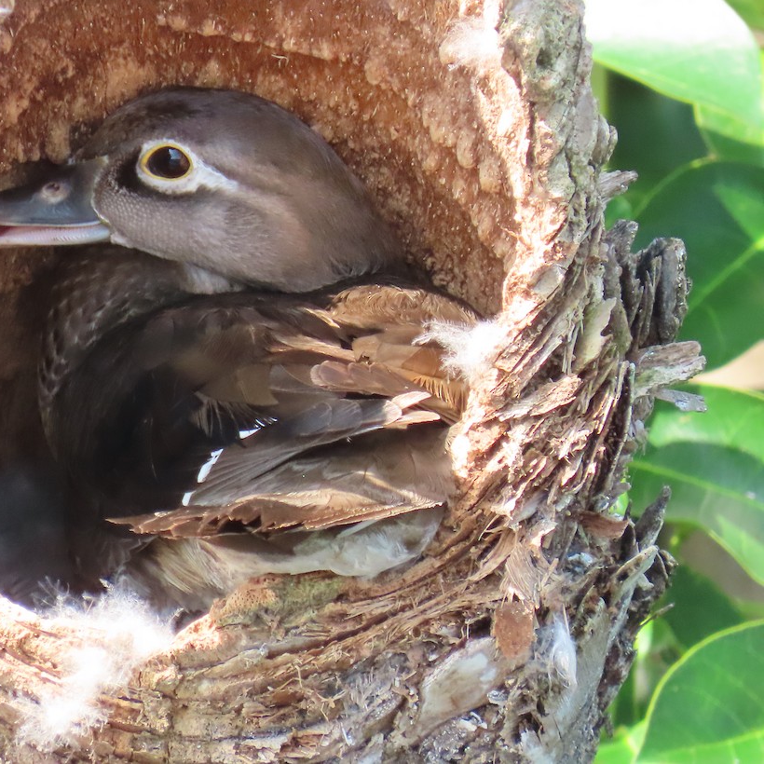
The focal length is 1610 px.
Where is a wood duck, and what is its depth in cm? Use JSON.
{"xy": [233, 352], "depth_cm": 37.6}
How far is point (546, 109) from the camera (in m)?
0.338
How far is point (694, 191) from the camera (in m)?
0.466
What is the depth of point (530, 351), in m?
0.335
